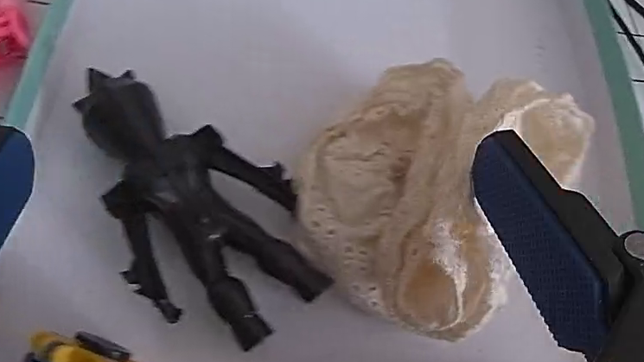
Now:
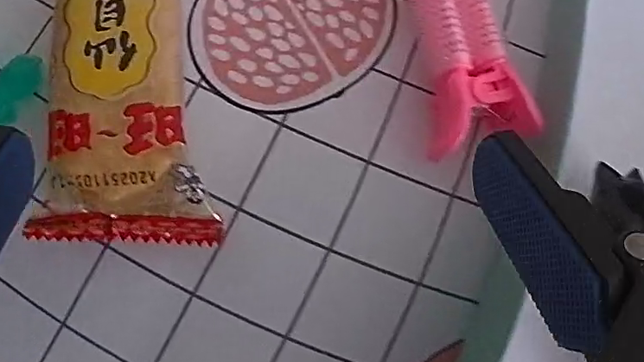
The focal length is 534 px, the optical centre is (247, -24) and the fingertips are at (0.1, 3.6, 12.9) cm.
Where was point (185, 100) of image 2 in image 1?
out of view
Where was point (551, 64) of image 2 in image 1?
[53, 8]
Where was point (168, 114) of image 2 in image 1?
out of view
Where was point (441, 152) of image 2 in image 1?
out of view
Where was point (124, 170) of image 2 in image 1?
out of view
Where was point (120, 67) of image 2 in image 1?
out of view
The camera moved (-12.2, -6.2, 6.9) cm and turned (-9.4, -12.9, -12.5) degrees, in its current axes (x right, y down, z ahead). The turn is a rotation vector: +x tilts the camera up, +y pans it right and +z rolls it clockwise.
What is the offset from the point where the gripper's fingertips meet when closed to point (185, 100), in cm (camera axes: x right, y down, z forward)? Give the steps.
Match in image 1: out of view, so can't triangulate
Depth: about 14.3 cm
Right of the camera = (x - centre x) * depth / focal length = (185 - 247) * 14.3 / 534 = -1.7 cm
Down from the camera = (y - centre y) * depth / focal length = (100 - (-24)) * 14.3 / 534 = 3.3 cm
From the fingertips = (right, down, depth) - fingertips = (-1.7, 3.3, 14.3) - (0.1, 3.6, 12.9) = (-1.8, -0.3, 1.4) cm
Between the fingers? maybe
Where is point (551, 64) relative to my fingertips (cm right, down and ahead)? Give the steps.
Match in image 1: (53, 8)
Lens distortion: too large to triangulate
Depth: about 15.7 cm
Right of the camera: about 10.2 cm
Down from the camera: about 3.0 cm
From the fingertips = (right, down, depth) - fingertips = (10.2, 3.0, 15.7) - (0.1, 3.6, 12.9) = (10.1, -0.6, 2.8) cm
Between the fingers? no
